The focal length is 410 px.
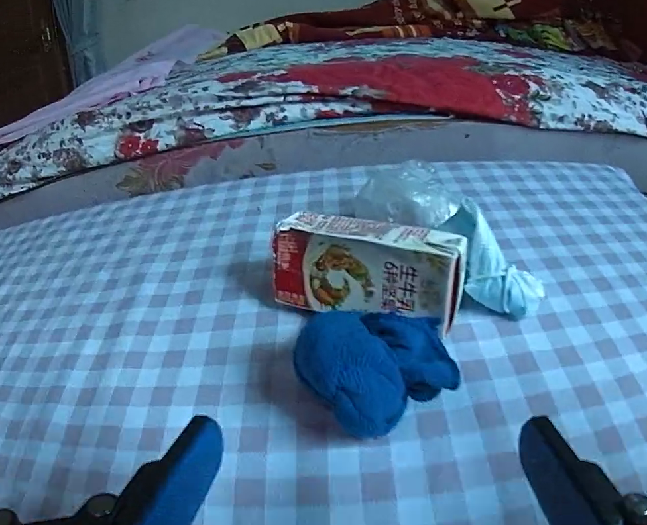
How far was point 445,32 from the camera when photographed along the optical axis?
44.14 inches

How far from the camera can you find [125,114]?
1.601 ft

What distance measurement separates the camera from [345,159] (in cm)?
48.7

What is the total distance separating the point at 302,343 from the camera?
17.8cm

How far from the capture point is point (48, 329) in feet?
0.891

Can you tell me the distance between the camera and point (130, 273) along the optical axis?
319 millimetres

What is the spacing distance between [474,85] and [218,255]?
38.6cm

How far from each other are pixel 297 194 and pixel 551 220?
0.238m

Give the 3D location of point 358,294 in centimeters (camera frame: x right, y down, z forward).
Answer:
(1.9, 1.8, 22.5)

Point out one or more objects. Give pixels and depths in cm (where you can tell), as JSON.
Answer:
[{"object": "crumpled blue wad", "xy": [366, 375], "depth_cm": 15.8}, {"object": "knotted pale blue face mask", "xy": [496, 273], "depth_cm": 21.6}, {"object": "bed", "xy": [446, 104], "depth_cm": 45.7}, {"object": "clear plastic bag", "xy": [406, 193]}, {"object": "checked tablecloth", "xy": [612, 375], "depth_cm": 17.7}]

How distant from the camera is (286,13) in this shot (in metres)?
1.581

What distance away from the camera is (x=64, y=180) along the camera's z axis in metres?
0.500

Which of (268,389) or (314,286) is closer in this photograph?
(268,389)

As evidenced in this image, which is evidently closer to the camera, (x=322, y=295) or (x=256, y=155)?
(x=322, y=295)

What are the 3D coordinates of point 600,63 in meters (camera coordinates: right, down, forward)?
(0.731, -0.581, 0.828)

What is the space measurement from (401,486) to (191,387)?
127 mm

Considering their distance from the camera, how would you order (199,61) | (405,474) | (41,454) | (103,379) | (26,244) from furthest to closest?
(199,61), (26,244), (103,379), (41,454), (405,474)

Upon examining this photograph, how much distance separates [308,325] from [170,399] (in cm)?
9.7
